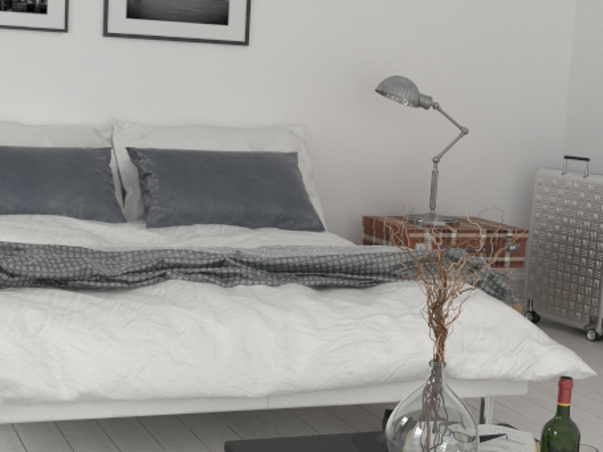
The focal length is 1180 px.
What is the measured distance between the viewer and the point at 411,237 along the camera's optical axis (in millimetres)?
5460

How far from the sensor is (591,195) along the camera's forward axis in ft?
19.2

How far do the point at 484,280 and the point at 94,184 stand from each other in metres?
1.74

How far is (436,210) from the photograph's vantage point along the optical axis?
6306 millimetres

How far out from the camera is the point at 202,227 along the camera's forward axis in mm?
5056

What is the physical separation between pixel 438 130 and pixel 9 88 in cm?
223

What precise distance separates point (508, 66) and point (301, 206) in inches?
68.3

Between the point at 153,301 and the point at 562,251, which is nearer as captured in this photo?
the point at 153,301

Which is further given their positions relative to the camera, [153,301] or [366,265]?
[366,265]

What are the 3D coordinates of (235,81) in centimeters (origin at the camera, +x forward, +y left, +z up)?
(578, 33, 71)

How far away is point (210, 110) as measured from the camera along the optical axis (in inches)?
226

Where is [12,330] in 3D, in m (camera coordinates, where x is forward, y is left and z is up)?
(3.24, 0.80, -0.29)

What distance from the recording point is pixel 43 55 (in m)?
5.41

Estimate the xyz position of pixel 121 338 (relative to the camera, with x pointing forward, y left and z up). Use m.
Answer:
(3.34, 0.51, -0.32)

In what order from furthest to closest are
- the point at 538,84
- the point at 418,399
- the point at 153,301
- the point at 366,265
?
the point at 538,84, the point at 366,265, the point at 153,301, the point at 418,399

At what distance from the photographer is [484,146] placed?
636cm

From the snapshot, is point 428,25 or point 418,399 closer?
point 418,399

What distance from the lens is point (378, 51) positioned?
6051 mm

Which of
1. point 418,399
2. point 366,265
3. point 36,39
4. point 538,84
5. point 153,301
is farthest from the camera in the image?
point 538,84

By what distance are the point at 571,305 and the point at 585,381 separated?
3.22 ft

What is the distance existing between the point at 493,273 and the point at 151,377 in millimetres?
1435

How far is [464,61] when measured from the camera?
6.25m

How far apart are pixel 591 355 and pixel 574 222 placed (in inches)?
29.7
